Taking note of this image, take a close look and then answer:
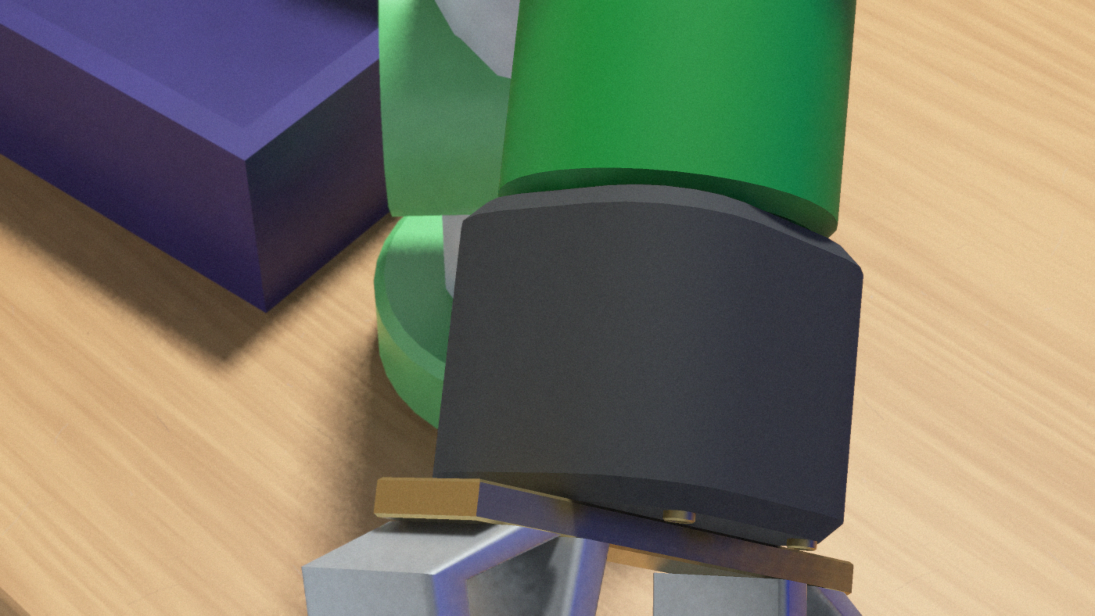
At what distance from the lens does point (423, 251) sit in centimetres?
77.1

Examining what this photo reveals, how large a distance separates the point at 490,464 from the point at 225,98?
0.56 meters

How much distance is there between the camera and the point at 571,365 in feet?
1.09

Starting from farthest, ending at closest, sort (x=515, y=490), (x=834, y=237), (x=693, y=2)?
(x=834, y=237), (x=693, y=2), (x=515, y=490)

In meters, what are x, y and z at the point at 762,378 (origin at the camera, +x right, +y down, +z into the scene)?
(0.034, 0.011, 0.338)

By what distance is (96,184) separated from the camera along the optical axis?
32.40 inches

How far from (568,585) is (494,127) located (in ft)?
1.15

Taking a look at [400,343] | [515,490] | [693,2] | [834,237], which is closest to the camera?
[515,490]

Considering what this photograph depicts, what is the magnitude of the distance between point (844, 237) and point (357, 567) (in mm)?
537

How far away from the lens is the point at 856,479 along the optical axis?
29.19 inches

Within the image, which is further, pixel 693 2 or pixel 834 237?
pixel 834 237

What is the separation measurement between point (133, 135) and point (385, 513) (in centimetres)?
48.4

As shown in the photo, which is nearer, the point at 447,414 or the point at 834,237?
the point at 447,414

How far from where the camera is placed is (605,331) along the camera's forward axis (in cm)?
33.1

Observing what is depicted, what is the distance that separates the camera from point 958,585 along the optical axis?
2.329ft

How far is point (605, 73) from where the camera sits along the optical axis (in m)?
0.35

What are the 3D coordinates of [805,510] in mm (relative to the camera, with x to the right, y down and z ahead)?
(41, 32, 346)

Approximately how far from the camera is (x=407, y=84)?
0.66m

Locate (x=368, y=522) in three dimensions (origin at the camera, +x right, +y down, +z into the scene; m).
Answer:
(-0.060, 0.072, 0.729)

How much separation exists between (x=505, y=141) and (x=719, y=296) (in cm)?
5.3

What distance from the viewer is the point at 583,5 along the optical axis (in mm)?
351

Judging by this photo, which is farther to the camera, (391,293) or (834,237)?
(834,237)

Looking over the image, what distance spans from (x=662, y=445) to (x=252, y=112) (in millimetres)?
571
